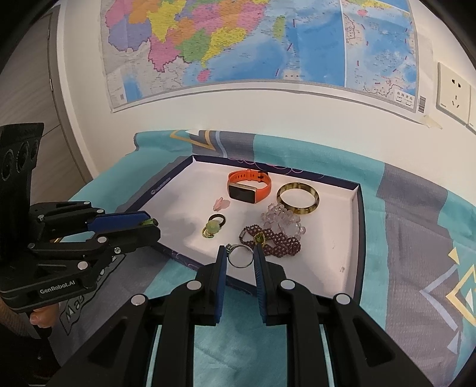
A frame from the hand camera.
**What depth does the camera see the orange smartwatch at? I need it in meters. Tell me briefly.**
I'd say 0.253 m.

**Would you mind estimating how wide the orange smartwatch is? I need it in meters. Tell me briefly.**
I'd put it at 0.062 m.

